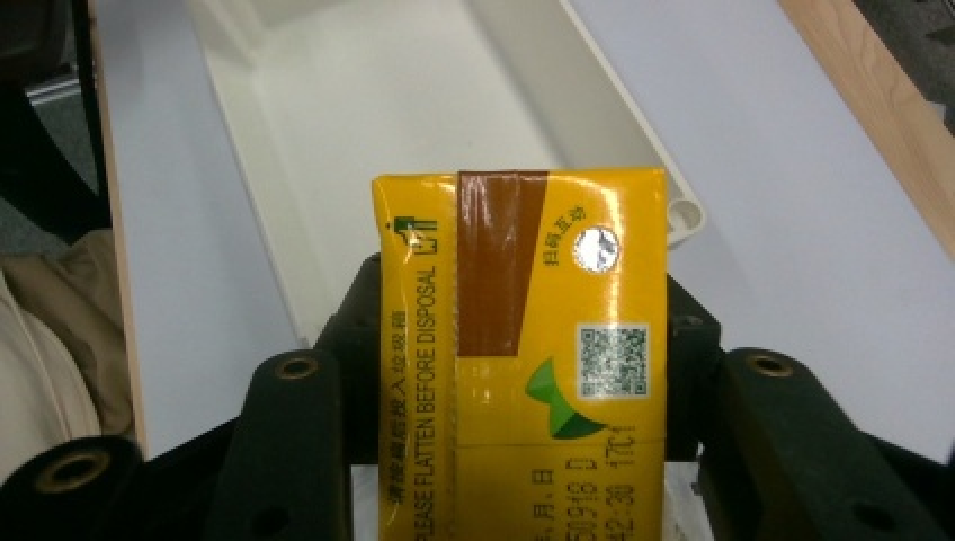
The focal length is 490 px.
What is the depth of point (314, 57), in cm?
35.6
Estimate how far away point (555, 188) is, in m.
0.076
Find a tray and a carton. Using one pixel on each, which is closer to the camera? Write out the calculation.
Tray: at (278, 145), depth ≈ 33.3 cm
Carton: at (523, 339), depth ≈ 7.5 cm
Depths: 7.5 < 33.3
Answer: carton
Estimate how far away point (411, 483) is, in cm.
7.6
